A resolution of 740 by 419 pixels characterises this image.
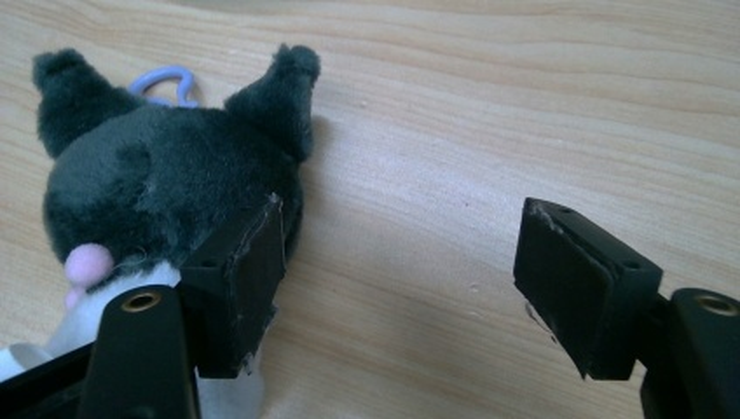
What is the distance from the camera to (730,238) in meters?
0.145

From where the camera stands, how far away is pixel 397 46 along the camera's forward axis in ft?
0.559

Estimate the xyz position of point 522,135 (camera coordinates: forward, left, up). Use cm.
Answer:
(15.7, -6.4, 3.1)

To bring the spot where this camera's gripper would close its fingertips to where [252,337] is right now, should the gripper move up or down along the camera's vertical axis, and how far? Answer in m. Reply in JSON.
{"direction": "down", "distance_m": 0.019}

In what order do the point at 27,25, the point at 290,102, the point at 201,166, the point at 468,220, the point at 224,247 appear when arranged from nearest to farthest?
the point at 224,247, the point at 201,166, the point at 290,102, the point at 468,220, the point at 27,25

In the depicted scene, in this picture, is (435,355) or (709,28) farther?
(709,28)

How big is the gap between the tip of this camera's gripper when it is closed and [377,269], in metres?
0.032

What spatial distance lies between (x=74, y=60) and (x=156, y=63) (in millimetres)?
47

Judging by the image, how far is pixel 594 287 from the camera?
2.79 inches

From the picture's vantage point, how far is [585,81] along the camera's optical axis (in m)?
0.166

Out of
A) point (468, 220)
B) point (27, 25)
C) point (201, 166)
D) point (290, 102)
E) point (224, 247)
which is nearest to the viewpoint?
point (224, 247)

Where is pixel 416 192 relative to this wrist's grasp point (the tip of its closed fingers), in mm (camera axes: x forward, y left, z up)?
(37, -10, 13)

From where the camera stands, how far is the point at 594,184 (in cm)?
15.1

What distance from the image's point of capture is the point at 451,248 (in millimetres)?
142

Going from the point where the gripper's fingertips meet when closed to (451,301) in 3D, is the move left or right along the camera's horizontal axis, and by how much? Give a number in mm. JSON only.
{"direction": "right", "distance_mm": 21}

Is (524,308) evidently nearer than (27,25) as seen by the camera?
Yes

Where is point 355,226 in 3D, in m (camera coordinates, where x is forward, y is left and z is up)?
(0.144, 0.005, -0.006)

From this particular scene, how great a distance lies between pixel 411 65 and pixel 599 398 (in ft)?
0.480

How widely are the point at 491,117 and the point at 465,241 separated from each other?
56 millimetres

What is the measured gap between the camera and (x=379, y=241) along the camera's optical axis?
14.3 cm

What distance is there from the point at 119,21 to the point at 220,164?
0.417 feet

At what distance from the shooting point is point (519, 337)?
133mm

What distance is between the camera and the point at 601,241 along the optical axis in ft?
0.245

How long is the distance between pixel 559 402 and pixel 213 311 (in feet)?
0.390

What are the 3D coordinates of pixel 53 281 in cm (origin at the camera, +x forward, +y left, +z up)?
(13.7, 11.5, -2.7)

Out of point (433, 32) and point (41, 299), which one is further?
point (433, 32)

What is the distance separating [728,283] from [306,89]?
0.555 ft
